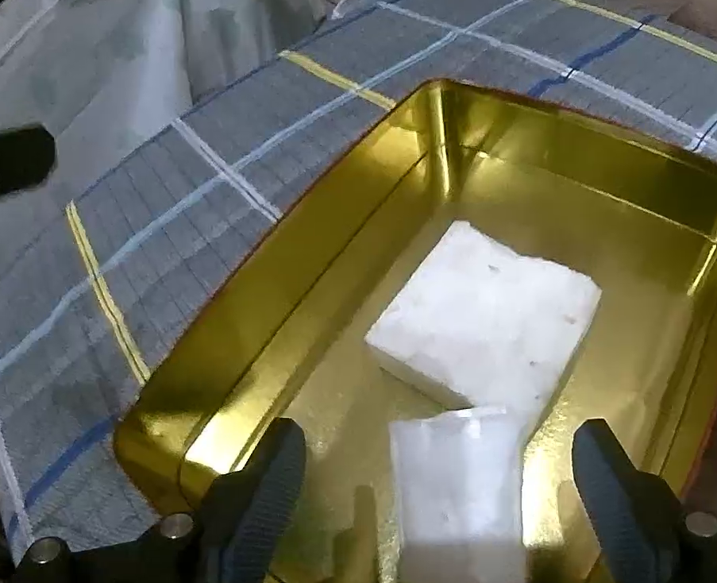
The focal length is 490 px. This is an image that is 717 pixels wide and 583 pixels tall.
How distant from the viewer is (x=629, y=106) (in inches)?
10.41

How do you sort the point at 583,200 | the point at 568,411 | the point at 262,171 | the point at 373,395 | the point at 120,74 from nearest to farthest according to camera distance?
the point at 568,411
the point at 373,395
the point at 583,200
the point at 262,171
the point at 120,74

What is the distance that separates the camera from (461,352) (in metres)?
0.172

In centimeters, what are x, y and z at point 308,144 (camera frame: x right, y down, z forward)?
(-3.4, -9.4, 30.7)

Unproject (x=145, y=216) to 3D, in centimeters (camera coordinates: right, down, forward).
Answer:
(-14.5, -5.0, 30.6)

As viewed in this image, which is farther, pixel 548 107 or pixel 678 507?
pixel 548 107

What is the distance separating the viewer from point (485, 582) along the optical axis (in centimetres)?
13.1

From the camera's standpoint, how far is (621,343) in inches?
7.27

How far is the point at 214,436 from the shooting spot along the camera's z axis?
0.206m

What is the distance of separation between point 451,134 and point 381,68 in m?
0.119

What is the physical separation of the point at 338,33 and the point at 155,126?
17.03 inches

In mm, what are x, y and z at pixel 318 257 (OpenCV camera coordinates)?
(-19, -16, 230)

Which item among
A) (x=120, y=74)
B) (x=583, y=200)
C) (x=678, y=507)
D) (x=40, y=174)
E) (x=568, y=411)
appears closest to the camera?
(x=678, y=507)

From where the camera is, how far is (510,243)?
0.225 m

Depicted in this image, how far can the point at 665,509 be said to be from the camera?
68mm

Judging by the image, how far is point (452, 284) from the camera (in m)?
0.189

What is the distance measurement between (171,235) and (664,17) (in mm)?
432

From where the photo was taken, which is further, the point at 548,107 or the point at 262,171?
the point at 262,171

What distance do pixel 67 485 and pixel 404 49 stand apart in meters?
0.372

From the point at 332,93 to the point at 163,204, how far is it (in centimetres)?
14.3

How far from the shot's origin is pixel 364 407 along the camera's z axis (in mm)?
200

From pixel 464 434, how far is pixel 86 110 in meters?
0.765

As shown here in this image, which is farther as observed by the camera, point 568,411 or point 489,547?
point 568,411
